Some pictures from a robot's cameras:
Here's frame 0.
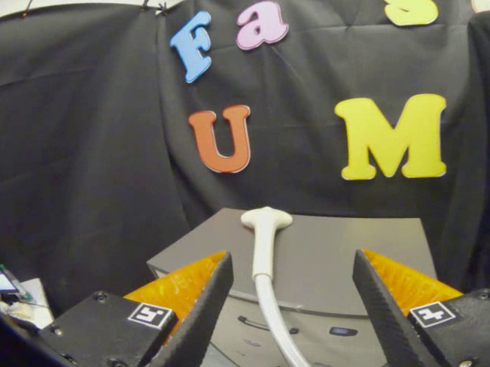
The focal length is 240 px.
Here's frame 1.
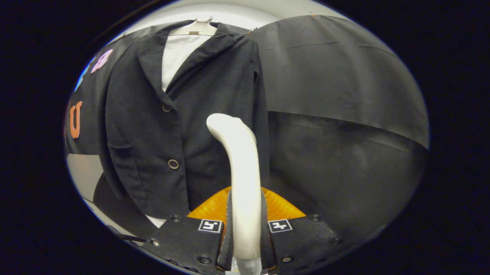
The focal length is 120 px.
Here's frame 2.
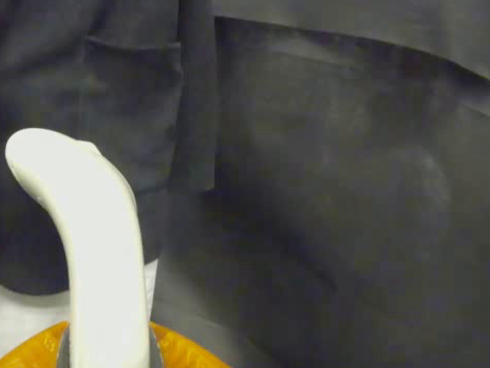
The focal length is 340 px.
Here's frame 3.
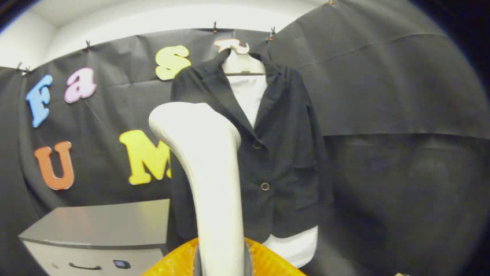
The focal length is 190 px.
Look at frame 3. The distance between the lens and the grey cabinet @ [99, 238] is 27.1 cm.
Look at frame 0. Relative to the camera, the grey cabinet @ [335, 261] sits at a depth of 37.2 cm.
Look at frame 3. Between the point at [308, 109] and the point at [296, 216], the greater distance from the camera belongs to the point at [308, 109].
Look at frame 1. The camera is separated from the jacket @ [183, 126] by 20.2 cm.
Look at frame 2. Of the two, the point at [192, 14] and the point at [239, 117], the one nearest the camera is the point at [192, 14].
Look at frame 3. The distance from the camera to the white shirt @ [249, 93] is 49.8 cm.
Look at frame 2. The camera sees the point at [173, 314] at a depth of 77.8 cm.
